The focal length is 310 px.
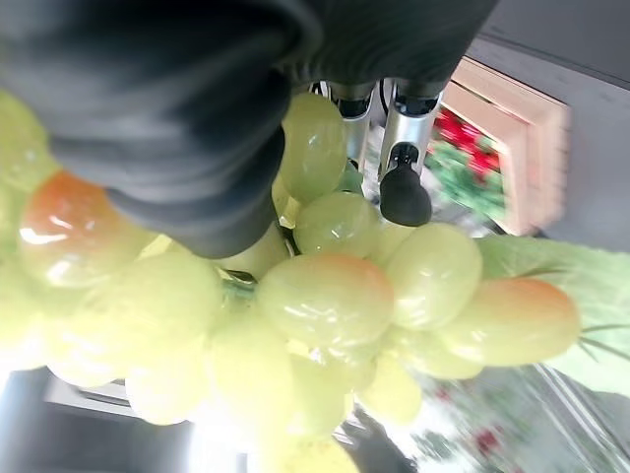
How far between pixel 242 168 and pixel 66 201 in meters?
0.049

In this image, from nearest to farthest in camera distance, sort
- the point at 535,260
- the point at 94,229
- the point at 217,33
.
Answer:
the point at 217,33
the point at 94,229
the point at 535,260

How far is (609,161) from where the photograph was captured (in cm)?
58.1

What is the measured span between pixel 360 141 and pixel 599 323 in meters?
0.111

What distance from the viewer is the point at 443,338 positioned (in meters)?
0.100

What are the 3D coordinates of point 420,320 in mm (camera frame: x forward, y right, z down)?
(93, 36, 20)

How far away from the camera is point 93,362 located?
0.091 metres

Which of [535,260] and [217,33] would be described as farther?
[535,260]

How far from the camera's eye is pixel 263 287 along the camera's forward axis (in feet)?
0.286

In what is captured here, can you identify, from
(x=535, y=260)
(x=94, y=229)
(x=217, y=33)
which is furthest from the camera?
(x=535, y=260)

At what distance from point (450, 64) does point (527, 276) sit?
76 millimetres

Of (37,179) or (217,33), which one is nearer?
(217,33)

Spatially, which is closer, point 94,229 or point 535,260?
point 94,229

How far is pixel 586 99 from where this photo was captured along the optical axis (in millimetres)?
545

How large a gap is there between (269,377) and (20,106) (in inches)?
3.93

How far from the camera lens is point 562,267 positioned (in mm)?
114

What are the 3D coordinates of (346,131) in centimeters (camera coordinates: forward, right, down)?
(12.3, 1.8, -4.8)

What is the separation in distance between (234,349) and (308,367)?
0.024 metres

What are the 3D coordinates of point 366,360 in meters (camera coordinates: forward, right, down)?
(0.104, 0.022, 0.036)

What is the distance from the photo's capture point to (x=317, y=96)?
0.115 meters

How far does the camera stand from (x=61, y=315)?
9.0cm

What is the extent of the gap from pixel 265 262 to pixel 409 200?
0.211 ft

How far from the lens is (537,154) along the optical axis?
0.643 metres
